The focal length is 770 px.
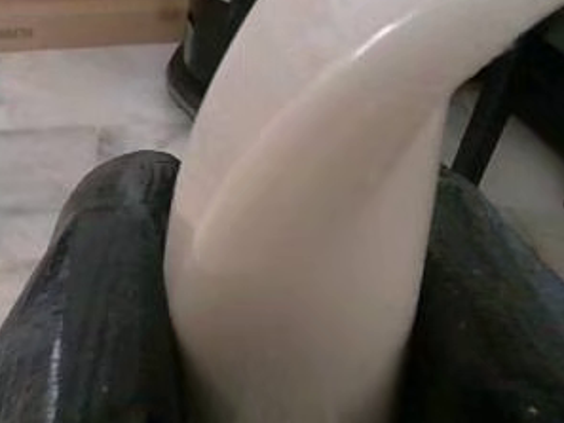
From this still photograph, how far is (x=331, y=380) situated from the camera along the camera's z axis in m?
0.066

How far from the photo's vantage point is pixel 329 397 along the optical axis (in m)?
0.067

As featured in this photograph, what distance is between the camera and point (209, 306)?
6.3 centimetres

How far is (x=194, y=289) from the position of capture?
0.209 ft

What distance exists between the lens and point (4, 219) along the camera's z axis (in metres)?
1.088

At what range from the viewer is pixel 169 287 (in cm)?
6.7

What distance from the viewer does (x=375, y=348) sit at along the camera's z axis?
0.065 metres

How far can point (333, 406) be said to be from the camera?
0.068 m

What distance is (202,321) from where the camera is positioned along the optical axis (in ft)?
0.212
